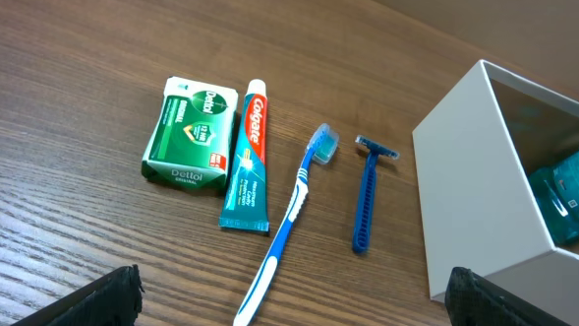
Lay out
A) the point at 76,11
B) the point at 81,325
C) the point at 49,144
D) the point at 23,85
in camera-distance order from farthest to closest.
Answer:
the point at 76,11 > the point at 23,85 > the point at 49,144 > the point at 81,325

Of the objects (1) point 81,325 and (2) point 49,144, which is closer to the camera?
(1) point 81,325

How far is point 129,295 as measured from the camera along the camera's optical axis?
0.090m

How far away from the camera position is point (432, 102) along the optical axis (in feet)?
1.339

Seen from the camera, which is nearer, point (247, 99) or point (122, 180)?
point (122, 180)

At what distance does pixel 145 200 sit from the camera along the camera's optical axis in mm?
216

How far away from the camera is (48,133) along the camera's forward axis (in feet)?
0.732

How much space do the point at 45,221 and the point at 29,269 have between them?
0.094 ft

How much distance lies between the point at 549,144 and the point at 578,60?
391 millimetres

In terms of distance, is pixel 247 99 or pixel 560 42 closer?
pixel 247 99

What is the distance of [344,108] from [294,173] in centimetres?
11.4

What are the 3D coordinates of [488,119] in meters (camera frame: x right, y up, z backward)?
(0.150, 0.033, -0.236)

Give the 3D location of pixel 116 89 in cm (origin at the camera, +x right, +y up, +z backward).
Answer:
(-14.1, 6.0, -26.4)

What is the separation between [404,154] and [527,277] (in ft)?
0.554

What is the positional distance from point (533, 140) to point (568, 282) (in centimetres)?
20.0

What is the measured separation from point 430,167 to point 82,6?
0.365 metres

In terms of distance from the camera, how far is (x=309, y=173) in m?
0.274

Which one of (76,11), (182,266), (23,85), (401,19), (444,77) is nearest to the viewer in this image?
(182,266)

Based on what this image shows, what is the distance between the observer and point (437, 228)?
25.5 centimetres

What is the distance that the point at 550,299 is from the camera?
7.67 inches

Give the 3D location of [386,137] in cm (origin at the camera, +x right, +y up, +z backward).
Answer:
(10.3, 2.7, -33.7)

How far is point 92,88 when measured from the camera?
10.13 inches

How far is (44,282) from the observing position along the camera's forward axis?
6.77 inches
